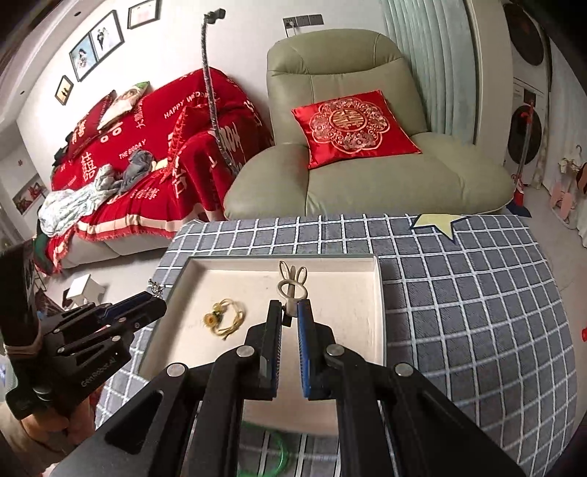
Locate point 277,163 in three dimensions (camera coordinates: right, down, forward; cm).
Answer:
(-3.5, -29.9, 73.1)

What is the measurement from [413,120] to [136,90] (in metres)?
1.82

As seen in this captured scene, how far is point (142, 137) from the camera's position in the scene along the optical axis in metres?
1.20

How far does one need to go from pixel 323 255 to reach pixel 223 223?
0.783 feet

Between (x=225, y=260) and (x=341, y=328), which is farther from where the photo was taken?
(x=225, y=260)

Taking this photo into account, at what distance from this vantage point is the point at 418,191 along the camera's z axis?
0.53 meters

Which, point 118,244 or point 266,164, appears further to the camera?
point 118,244

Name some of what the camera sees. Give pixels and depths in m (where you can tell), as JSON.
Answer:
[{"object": "cream bunny-eared hair clip", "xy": [292, 284], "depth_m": 0.143}, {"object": "tray", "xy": [378, 294], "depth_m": 0.250}, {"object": "yellow flower bracelet", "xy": [226, 317]}]

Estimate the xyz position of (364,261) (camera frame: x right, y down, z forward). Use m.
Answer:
(0.099, 0.014, 0.279)

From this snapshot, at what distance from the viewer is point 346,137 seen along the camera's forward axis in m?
0.70

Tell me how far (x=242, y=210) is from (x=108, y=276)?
1.50 meters

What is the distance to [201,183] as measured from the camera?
0.79m

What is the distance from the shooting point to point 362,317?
25.1cm

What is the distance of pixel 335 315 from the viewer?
0.26m

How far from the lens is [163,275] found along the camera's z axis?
0.38m

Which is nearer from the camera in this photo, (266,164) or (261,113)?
(266,164)

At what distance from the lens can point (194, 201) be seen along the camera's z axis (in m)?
0.85

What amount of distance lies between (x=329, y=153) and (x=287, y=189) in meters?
0.24
